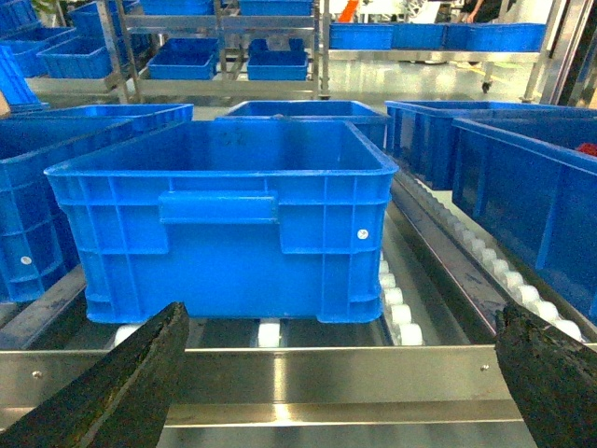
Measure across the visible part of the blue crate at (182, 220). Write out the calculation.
Real size ≈ 29.4 cm
Edge pixels: (69, 221), (383, 219)
Size in the image = √((383 − 69)² + (221 − 219)²) = 314 px
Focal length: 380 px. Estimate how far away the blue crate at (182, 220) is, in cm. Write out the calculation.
Depth = focal length × real size ÷ size in the image = 380 × 29.4 ÷ 314 = 35.6 cm
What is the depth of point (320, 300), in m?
0.38
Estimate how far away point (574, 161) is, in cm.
41.2
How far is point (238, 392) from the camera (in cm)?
34.6
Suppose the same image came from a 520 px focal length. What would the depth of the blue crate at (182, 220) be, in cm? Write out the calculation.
Depth = focal length × real size ÷ size in the image = 520 × 29.4 ÷ 314 = 48.7 cm
